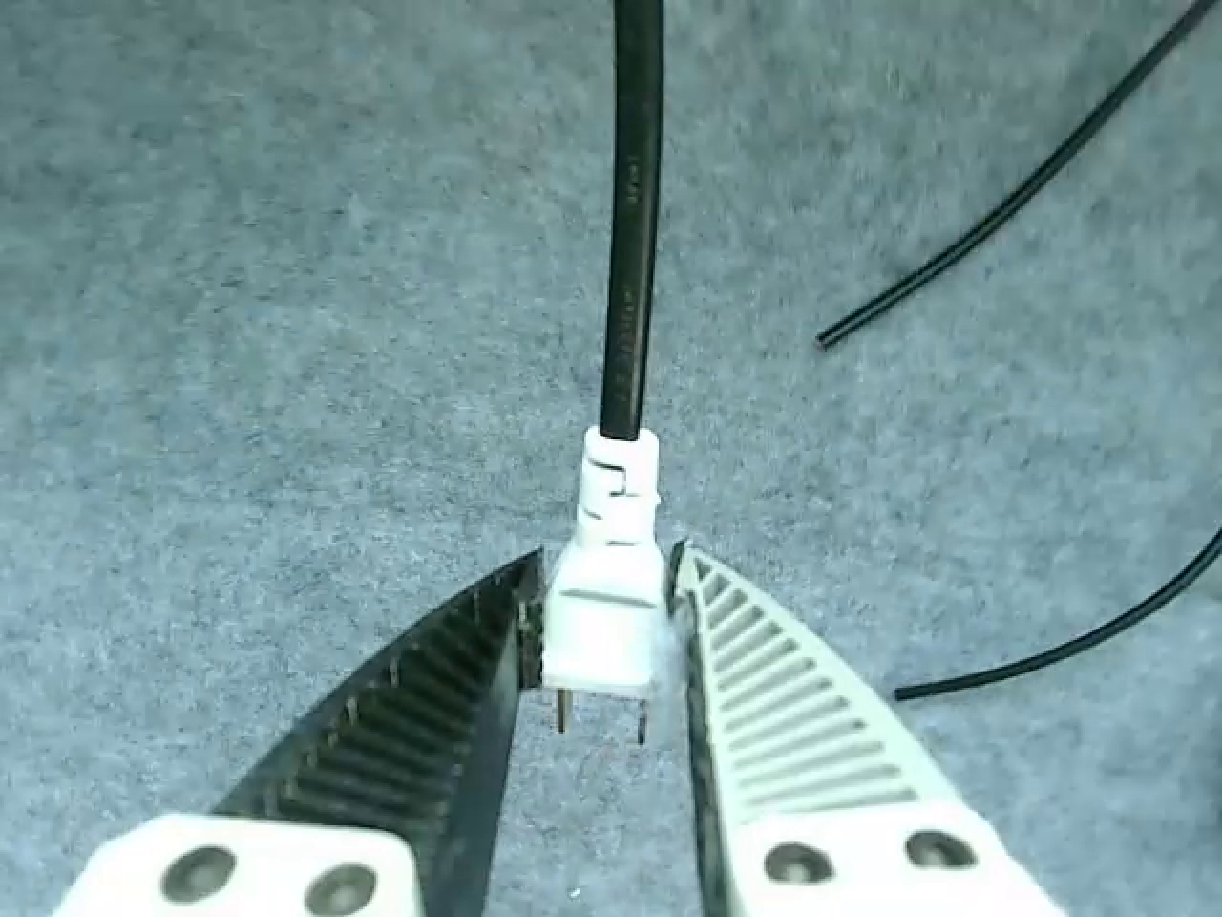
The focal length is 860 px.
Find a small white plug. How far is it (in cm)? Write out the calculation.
Location: (604, 606)
Endpoints: (602, 692), (611, 440)
Size in the image = sqrt((611 - 602)^2 + (692 - 440)^2) = 252 px
Actual size ≈ 3.3 cm
Distance from the camera = focal length * actual size / size in the image = 860 * 3.3 / 252 = 11.3 cm
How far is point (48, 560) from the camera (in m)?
0.25
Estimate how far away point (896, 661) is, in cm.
23.1
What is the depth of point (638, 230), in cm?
10.8
